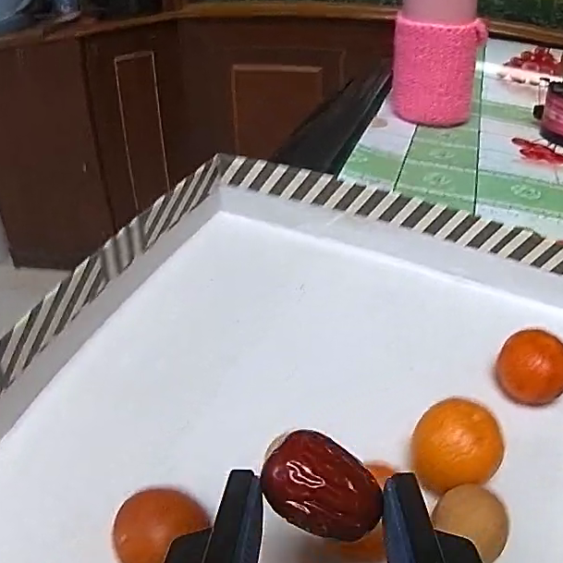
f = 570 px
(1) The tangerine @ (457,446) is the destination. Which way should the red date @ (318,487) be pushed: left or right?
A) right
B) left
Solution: A) right
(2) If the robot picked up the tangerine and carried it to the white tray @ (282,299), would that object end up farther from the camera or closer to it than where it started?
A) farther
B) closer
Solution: A) farther
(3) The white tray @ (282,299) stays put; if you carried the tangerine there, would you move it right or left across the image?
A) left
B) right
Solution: A) left
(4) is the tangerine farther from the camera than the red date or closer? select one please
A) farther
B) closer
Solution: A) farther
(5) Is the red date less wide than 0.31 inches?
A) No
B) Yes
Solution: A) No
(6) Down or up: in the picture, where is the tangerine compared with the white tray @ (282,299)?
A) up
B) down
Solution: B) down
